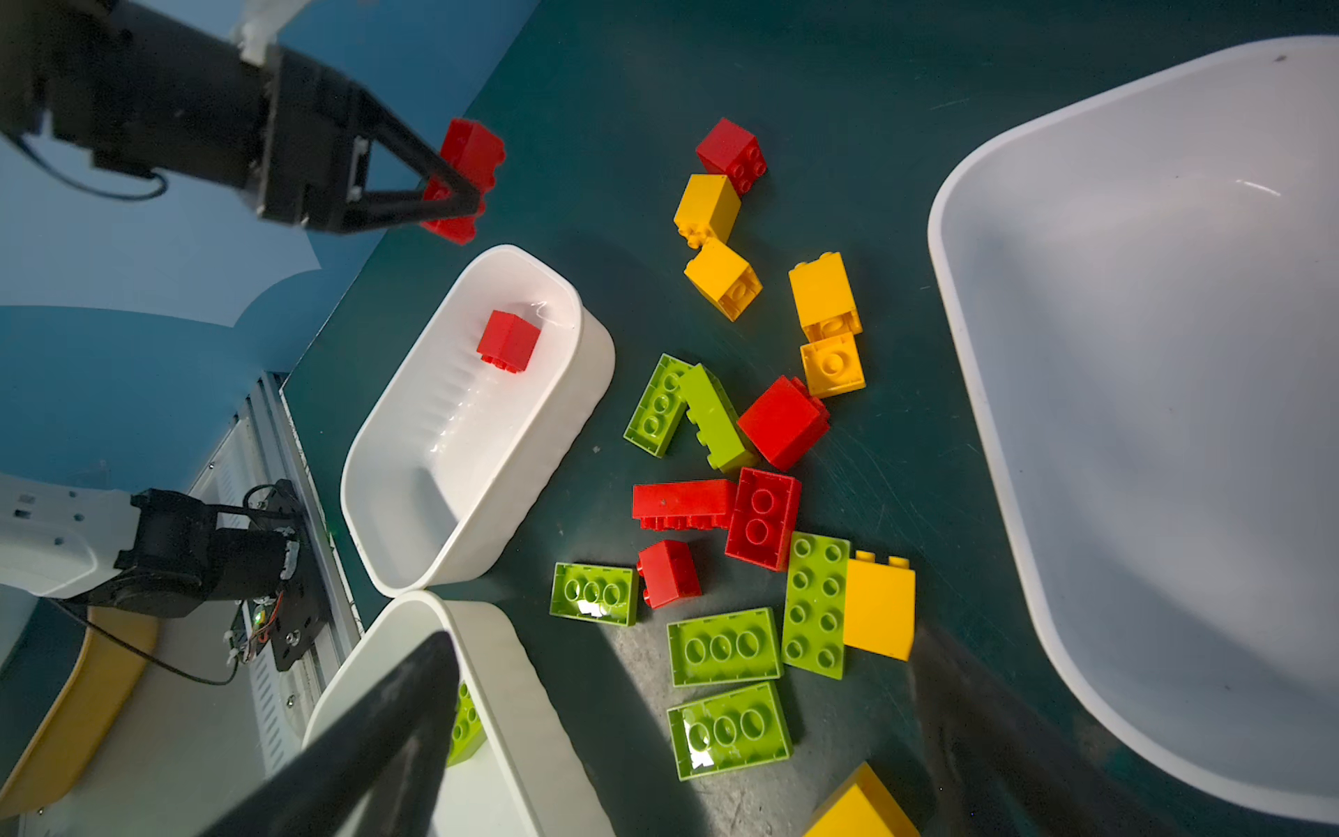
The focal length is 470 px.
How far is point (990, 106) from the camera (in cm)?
29.6
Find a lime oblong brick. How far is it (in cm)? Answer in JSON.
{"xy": [593, 591], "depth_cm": 31.7}
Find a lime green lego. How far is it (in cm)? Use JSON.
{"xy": [727, 730], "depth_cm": 25.3}
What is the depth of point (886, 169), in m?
0.317
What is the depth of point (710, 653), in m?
0.264
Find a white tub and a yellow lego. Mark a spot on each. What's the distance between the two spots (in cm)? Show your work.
White tub: pixel (1137, 224), depth ≈ 23.8 cm
Yellow lego: pixel (708, 207), depth ≈ 34.0 cm
Difference in the image plane ≈ 21.5 cm
Depth difference = 34.0 - 23.8 = 10.2 cm
Total distance = sqrt(difference in the image plane^2 + depth difference^2) = sqrt(21.5^2 + 10.2^2) = 23.8 cm
